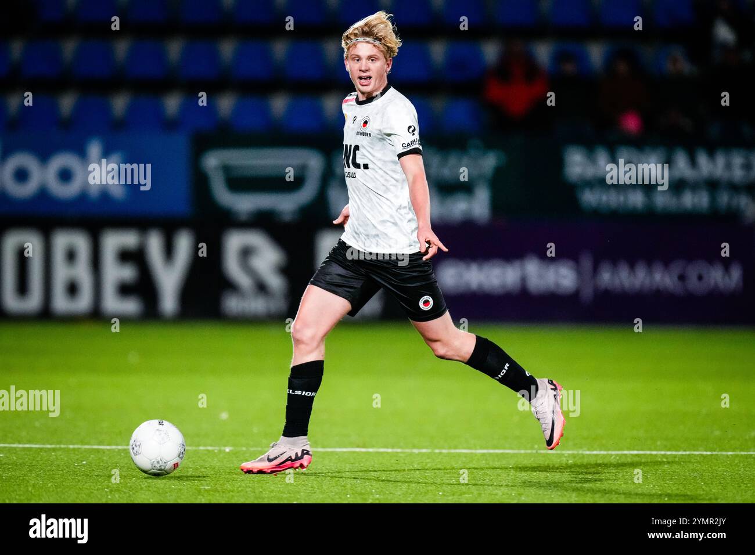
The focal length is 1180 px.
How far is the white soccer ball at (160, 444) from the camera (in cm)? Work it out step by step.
Edge pixels: (157, 419), (157, 476)
Physical span: about 27.6 cm
Span in the image = 476 - 419 = 57 px
Distance from the camera = focal length * physical span / span in the image = 1180 * 27.6 / 57 = 571.4 cm
